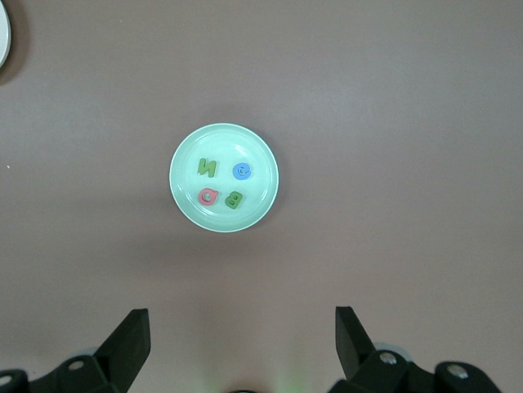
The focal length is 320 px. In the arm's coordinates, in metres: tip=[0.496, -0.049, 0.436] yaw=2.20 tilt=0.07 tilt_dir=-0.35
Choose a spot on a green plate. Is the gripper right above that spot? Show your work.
Green plate: pixel (224, 168)
Going straight down, the gripper lands at: (268, 194)
Gap right in the picture ≈ -0.083 m
Gap up in the picture ≈ 0.048 m
Picture right, in the arm's axes = (cos(yaw), sin(yaw)) = (cos(2.20), sin(2.20)) = (-0.589, 0.808)
Picture up, in the arm's axes = (-sin(yaw), cos(yaw)) = (-0.808, -0.589)
Move = gap right × picture right + gap up × picture up = -0.083 × (-0.589, 0.808) + 0.048 × (-0.808, -0.589) = (0.010, -0.095) m
Target = tip + move = (0.496, -0.049) + (0.010, -0.095) = (0.506, -0.144) m
Distance to move = √(0.010² + (-0.095)²) = 0.096 m
Lined up (within 0.02 m)? 0.096 ≥ 0.02, so no
